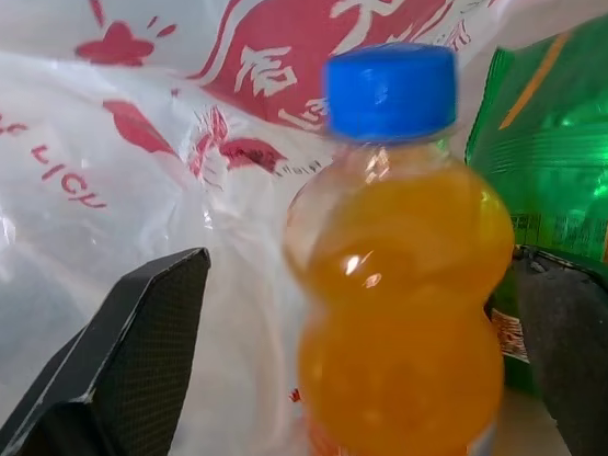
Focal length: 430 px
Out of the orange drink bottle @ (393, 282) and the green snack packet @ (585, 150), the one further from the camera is the green snack packet.
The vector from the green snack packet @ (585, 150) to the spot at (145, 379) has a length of 11.1 centimeters.
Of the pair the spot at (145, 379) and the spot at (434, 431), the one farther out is the spot at (434, 431).
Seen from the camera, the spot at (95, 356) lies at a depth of 6.3 centimeters.
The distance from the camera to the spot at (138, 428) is 6.7 centimeters.
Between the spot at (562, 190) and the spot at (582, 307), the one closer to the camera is the spot at (582, 307).
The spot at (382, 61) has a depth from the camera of 7.4 centimeters.
